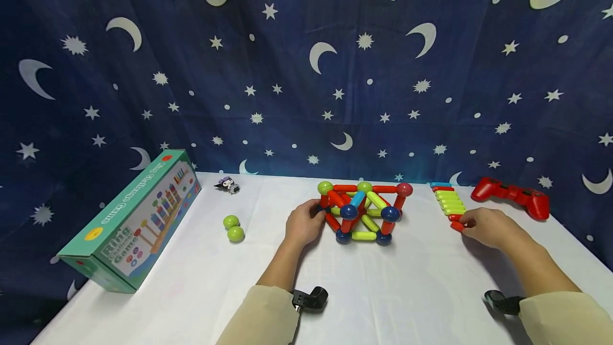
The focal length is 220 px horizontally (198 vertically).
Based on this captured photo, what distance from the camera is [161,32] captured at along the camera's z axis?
48.6 centimetres

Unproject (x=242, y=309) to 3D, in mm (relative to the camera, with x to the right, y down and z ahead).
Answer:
(-91, 223, 330)

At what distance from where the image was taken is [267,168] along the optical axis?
2.292ft

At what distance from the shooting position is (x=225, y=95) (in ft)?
1.845

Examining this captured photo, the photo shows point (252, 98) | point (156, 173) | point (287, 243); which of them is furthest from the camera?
point (252, 98)

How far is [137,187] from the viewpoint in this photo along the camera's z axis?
1.452 ft

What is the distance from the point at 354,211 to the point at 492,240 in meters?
0.241

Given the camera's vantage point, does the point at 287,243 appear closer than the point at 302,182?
Yes

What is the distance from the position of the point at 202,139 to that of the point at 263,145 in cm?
18.0

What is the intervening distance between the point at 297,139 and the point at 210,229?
0.343m

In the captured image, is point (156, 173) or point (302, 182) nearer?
point (156, 173)

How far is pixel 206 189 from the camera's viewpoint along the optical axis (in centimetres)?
64.0

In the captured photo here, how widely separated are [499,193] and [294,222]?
21.14 inches

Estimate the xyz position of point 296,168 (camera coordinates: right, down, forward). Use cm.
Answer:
(-2.6, -1.5, 68.6)

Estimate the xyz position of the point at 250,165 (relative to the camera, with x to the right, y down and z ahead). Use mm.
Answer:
(-169, -24, 695)

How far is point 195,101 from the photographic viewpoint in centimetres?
57.4

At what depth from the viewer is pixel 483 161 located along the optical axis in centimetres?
61.8

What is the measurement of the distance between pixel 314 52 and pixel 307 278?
511 millimetres

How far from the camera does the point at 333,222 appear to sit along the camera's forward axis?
1.696 ft

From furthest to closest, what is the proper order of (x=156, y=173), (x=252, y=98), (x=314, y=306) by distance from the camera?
(x=252, y=98) > (x=156, y=173) > (x=314, y=306)

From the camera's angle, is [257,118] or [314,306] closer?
[314,306]

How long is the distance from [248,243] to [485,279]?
474mm

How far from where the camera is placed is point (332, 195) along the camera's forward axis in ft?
1.526
